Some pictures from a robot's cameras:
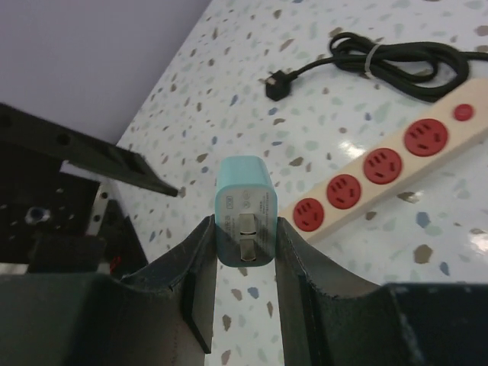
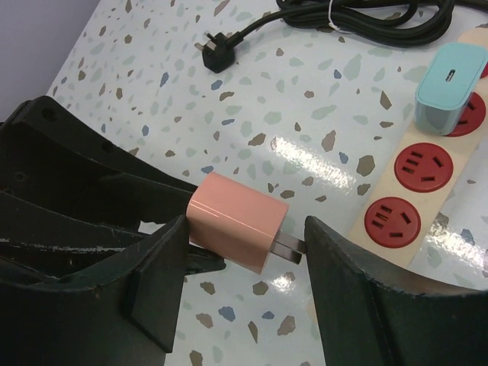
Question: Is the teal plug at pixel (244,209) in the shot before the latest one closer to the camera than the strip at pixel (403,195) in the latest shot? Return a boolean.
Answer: true

